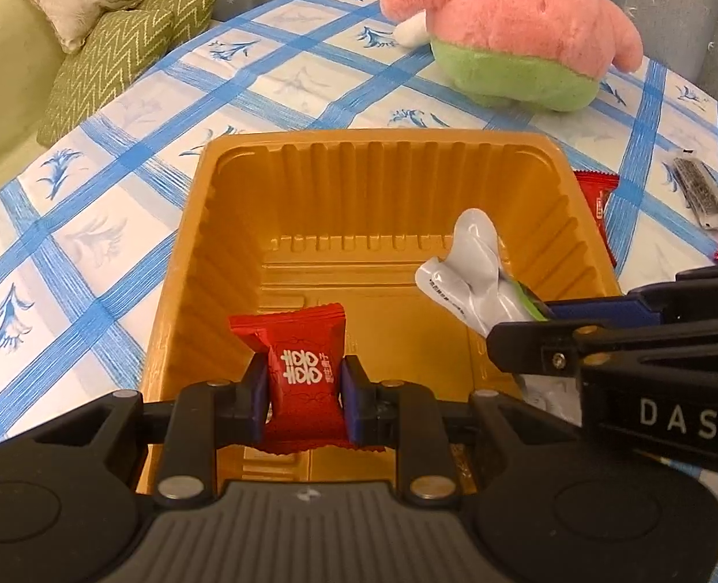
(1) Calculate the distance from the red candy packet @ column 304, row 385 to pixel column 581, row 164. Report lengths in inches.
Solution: 11.5
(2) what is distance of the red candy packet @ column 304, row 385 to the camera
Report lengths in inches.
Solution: 5.4
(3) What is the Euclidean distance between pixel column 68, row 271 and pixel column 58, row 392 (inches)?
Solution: 3.7
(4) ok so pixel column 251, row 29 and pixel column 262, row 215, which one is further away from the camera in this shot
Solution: pixel column 251, row 29
